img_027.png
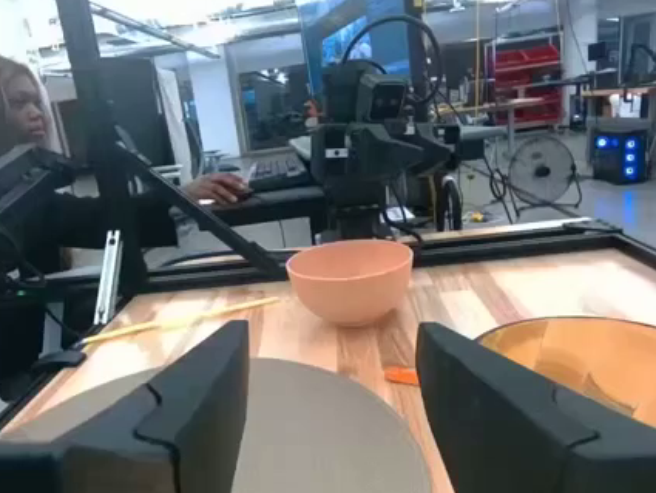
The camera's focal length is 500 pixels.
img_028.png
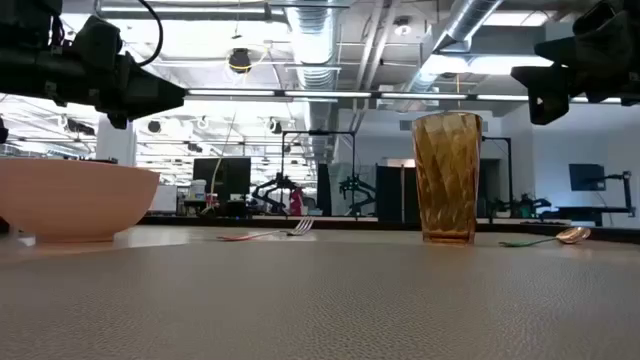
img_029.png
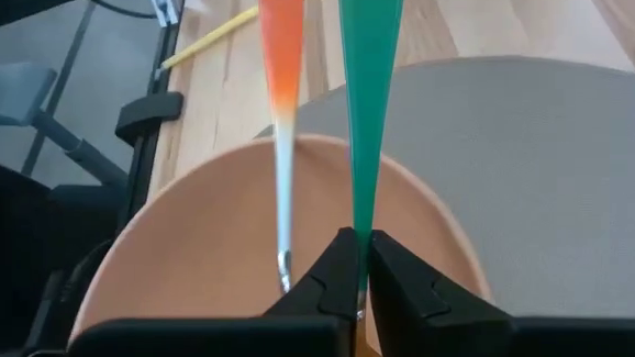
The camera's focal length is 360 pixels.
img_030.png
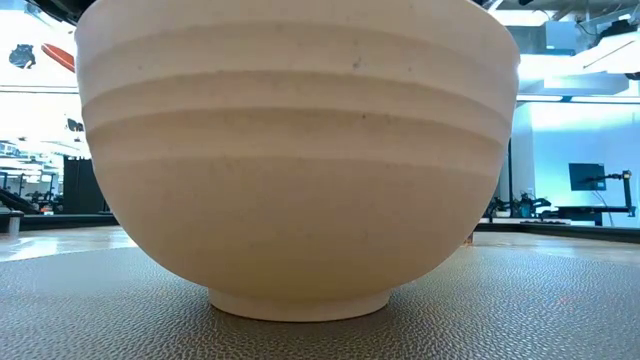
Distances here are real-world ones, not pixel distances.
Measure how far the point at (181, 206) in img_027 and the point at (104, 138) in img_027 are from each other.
The distance is about 15 cm.
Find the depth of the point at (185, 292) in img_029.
16 cm from the camera.
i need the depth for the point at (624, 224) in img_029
That's 16 cm.
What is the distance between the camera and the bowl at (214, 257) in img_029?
That's 16 cm.
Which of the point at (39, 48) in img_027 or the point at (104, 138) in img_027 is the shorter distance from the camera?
It looks like the point at (104, 138) in img_027 is nearer.
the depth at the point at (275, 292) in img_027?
Maybe 72 cm.
